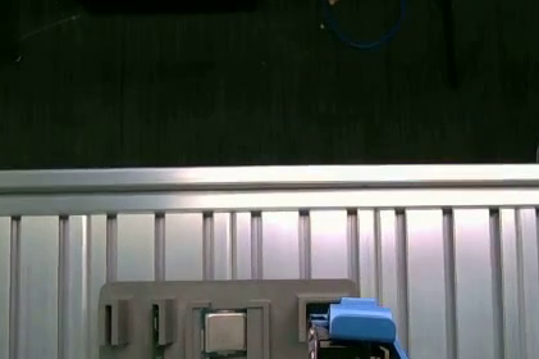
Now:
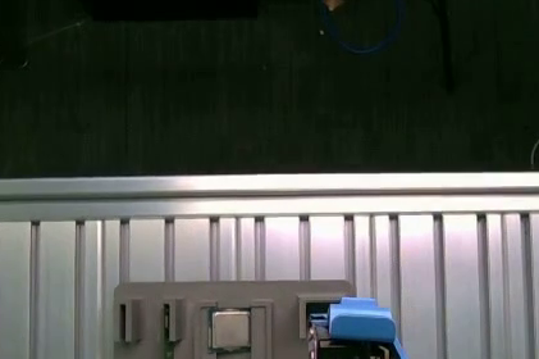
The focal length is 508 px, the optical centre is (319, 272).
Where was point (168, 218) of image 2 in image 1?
[158, 213]
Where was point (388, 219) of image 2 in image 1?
[394, 214]
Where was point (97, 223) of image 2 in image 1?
[83, 218]
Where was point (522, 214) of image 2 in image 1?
[538, 209]
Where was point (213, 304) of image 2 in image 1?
[206, 305]
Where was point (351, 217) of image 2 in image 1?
[354, 211]
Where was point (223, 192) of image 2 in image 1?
[218, 185]
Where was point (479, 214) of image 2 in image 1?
[492, 209]
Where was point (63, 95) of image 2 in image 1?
[57, 91]
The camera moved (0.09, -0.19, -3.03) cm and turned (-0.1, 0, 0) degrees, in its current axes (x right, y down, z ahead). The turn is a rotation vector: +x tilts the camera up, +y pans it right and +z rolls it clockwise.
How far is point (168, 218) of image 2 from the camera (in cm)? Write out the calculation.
In image 1: (158, 213)
Lens distortion: small
With the camera's turn undone = (158, 213) rotated by (0.1, 0, 0) degrees = (158, 212)
Disparity in x = 158 - 168 = -10 px
Pixels from centre = 158 - 319 = -161 px
Depth = (focal length · move right - pixels from centre · move ahead) / disparity = (508 · 0.09 - (-161) · (-3.03)) / (-10) = (45.72 - 487.83) / (-10) = -442.11 / (-10) = 44.2 cm
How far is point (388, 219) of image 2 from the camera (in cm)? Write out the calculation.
In image 1: (394, 214)
Lens distortion: small
With the camera's turn undone = (394, 214) rotated by (0.1, 0, 0) degrees = (394, 213)
Disparity in x = 394 - 388 = 6 px, too small to triangulate
Estimated depth ≈ 45.1 cm
